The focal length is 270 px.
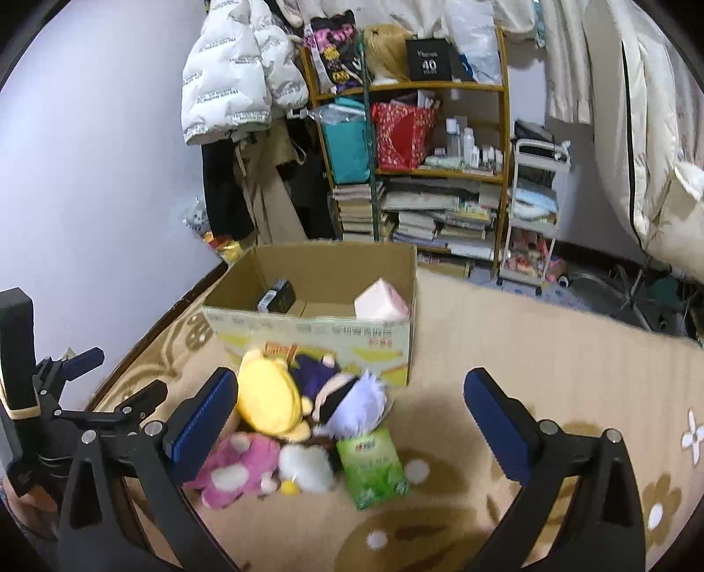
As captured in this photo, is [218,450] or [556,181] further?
[556,181]

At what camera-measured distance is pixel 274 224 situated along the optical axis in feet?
3.744

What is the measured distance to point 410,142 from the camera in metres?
0.825

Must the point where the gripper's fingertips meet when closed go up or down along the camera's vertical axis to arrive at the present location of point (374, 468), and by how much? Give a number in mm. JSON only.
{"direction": "down", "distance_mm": 127}

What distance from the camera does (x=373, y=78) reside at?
29.80 inches

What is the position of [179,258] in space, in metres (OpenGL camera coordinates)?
(-0.823, 0.159, -1.106)

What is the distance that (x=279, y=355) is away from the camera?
311mm

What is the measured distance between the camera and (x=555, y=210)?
72.3 cm

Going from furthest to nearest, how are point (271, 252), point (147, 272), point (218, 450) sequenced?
point (147, 272) → point (271, 252) → point (218, 450)

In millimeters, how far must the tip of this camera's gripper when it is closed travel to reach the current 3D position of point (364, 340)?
130

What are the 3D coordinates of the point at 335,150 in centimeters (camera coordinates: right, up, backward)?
(-5.9, 51.4, -89.3)

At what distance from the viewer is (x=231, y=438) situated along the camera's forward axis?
0.225 m

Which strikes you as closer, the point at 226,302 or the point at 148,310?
the point at 226,302

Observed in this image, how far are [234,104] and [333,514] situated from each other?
3.084ft

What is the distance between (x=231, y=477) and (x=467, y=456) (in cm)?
24.5

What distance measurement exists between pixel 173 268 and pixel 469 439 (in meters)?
1.319

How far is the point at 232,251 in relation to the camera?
45.21 inches

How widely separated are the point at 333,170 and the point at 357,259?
73.2 cm

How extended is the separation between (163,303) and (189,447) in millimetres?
1329

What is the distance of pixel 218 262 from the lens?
1315 mm

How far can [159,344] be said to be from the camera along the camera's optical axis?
1.439ft

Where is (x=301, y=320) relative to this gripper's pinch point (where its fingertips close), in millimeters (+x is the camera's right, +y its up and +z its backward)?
(-48, 9, -126)

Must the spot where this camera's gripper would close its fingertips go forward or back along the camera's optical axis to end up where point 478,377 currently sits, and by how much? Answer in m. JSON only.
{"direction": "back", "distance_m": 0.036}

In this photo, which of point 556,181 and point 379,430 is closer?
point 379,430

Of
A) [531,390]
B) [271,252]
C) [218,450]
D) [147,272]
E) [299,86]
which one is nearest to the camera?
[218,450]

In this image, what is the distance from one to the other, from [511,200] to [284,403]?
3.027 feet

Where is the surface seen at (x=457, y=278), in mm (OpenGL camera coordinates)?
(439, 57, -1060)
